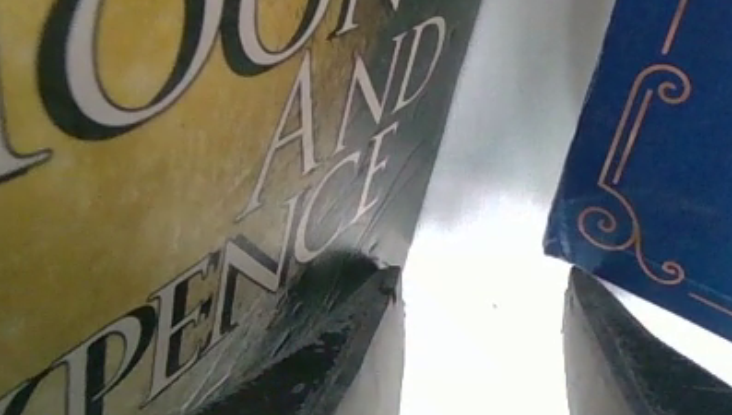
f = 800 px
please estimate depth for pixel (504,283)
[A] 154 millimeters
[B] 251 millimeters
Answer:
A
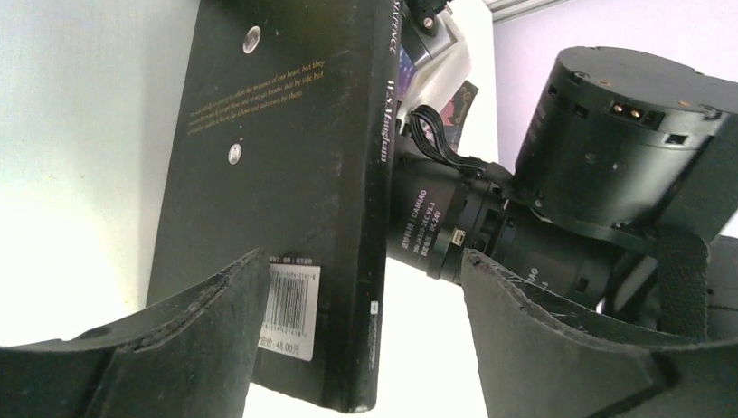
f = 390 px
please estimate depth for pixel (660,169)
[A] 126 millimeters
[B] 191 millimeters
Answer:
A
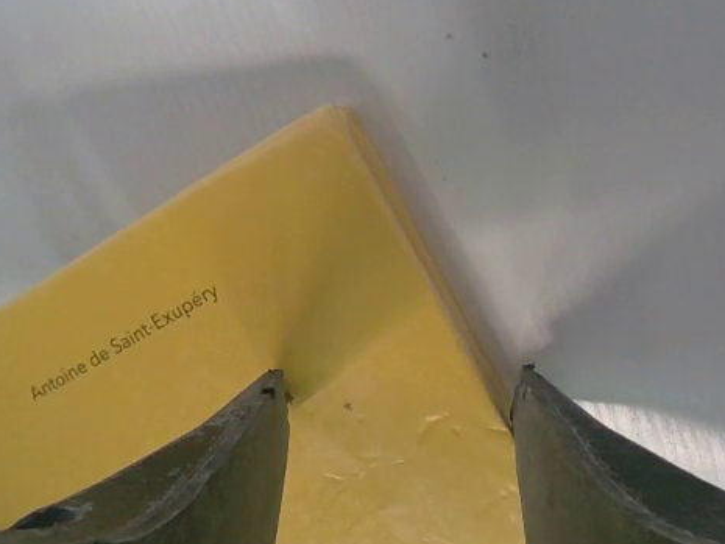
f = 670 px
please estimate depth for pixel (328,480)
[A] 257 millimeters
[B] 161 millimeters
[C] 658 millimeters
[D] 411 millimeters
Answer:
B
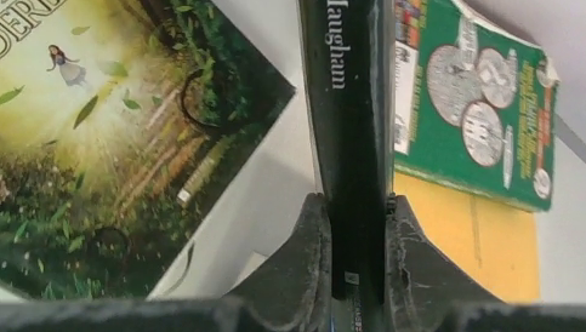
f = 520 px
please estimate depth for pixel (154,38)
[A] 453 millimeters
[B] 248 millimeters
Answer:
B
